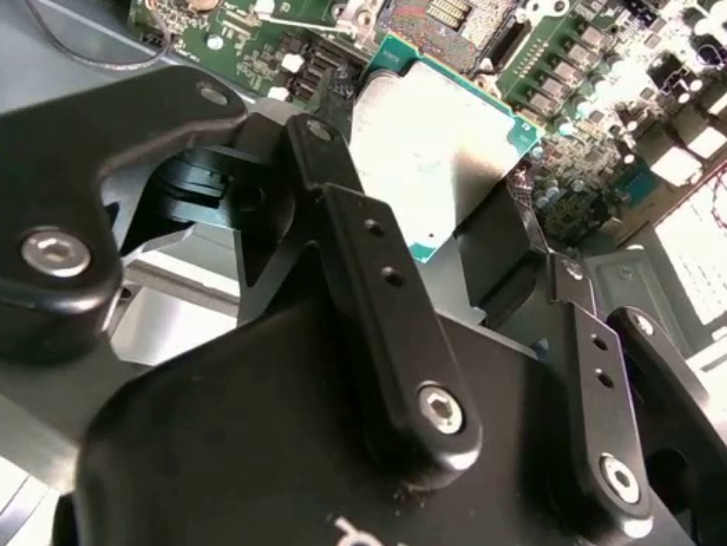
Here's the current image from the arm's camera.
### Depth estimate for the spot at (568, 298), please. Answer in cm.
12.0

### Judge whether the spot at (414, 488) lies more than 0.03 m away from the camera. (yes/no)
Yes

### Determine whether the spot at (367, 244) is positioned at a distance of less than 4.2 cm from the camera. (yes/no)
No

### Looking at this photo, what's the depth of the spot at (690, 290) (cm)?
27.6

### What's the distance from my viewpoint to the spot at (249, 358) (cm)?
7.2

